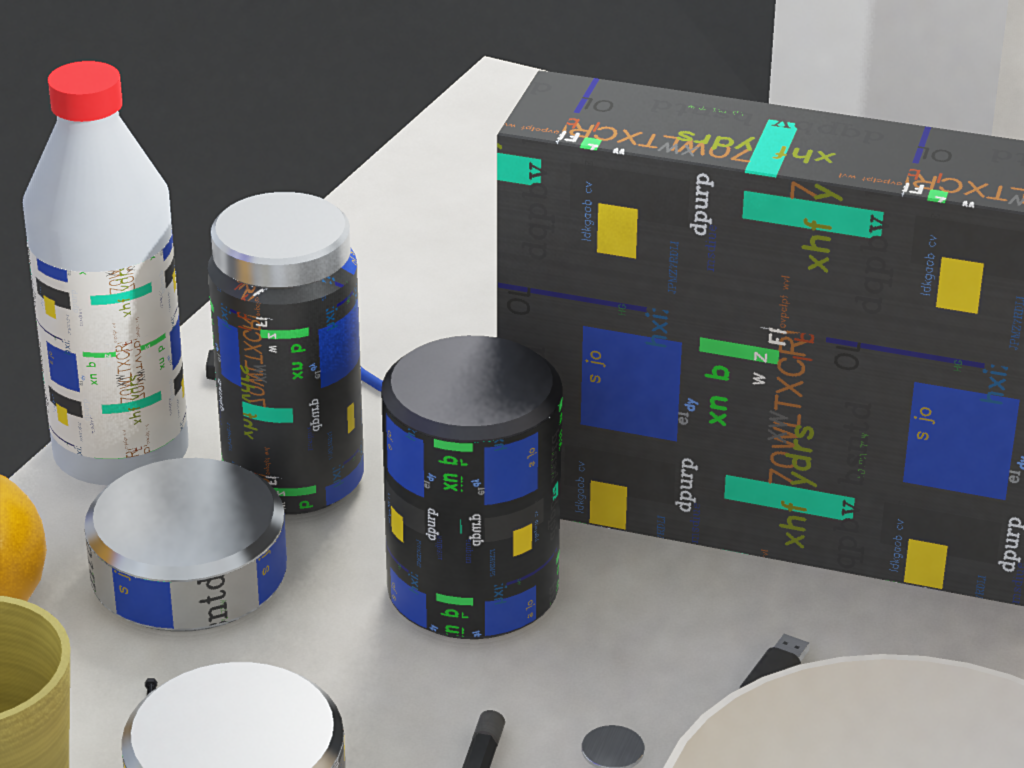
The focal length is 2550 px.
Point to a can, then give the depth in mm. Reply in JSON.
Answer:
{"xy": [186, 544], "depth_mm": 1071}

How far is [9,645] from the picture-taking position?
93.6cm

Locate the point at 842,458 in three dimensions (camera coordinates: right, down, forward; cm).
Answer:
(14.0, 3.2, 108.0)

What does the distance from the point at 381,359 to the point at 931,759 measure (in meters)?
0.382

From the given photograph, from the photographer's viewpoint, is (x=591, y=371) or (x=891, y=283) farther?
(x=591, y=371)

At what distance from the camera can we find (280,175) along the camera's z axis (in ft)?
8.957

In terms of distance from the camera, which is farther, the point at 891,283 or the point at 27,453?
the point at 27,453

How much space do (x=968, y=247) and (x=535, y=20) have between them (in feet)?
6.803

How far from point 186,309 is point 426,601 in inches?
58.34

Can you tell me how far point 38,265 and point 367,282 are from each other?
9.38 inches

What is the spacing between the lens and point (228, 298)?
3.557ft

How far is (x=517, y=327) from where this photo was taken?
1093 millimetres

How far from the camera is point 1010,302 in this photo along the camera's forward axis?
1.015 metres

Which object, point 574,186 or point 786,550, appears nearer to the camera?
point 574,186

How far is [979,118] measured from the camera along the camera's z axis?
8.966 ft

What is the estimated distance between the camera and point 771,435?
1.084 m

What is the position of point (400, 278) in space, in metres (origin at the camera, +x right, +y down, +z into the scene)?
(-0.057, -0.054, 1.312)

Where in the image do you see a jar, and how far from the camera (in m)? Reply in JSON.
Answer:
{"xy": [288, 346], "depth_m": 1.088}

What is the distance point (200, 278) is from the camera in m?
2.558
